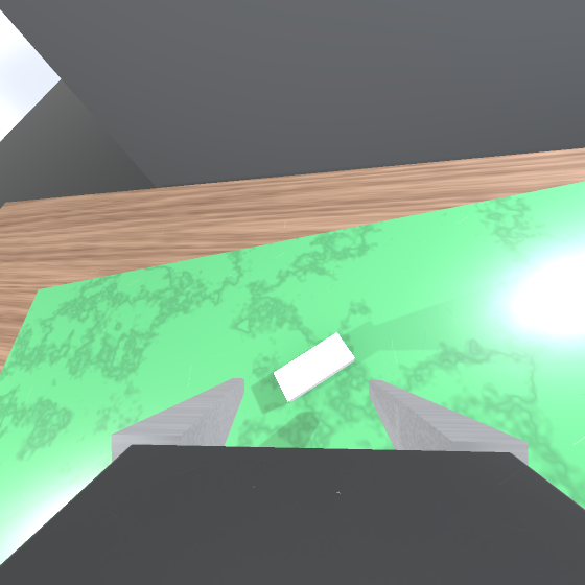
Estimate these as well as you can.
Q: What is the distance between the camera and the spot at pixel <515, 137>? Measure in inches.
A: 18.4 inches
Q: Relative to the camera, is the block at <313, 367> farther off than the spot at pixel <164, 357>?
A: no
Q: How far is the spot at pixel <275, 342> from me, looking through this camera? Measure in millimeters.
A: 192 millimeters
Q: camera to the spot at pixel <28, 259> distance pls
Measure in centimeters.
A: 30.7 centimeters
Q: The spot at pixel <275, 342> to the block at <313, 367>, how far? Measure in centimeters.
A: 4.5 centimeters
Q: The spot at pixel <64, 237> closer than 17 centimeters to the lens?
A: no
